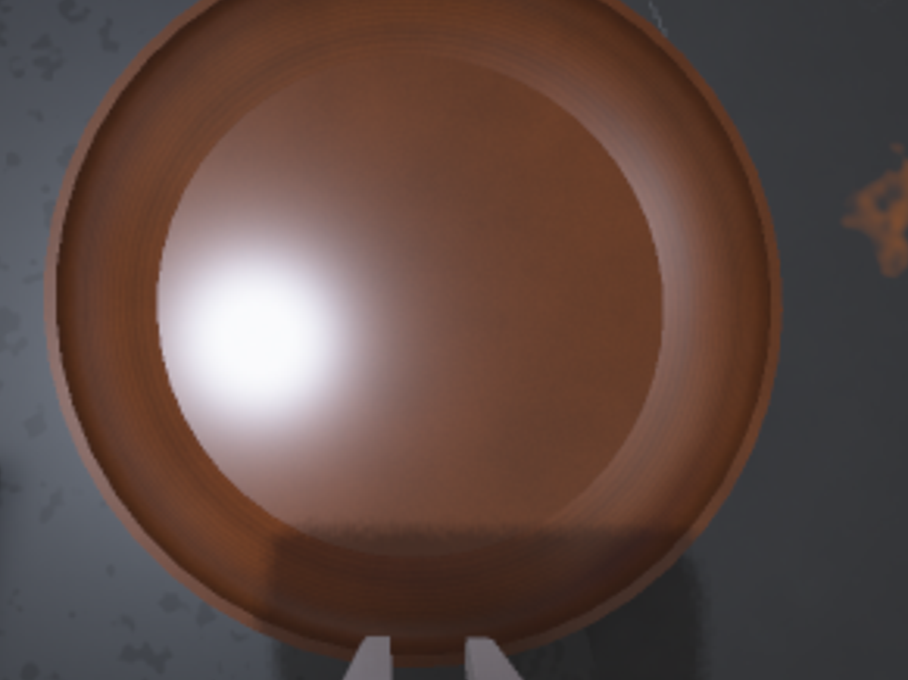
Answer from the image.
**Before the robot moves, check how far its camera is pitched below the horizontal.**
80°

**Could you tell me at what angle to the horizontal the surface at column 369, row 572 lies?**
24°

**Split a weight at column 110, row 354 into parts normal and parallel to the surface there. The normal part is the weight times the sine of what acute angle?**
58°

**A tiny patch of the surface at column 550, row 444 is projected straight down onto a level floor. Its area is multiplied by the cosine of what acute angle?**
0°

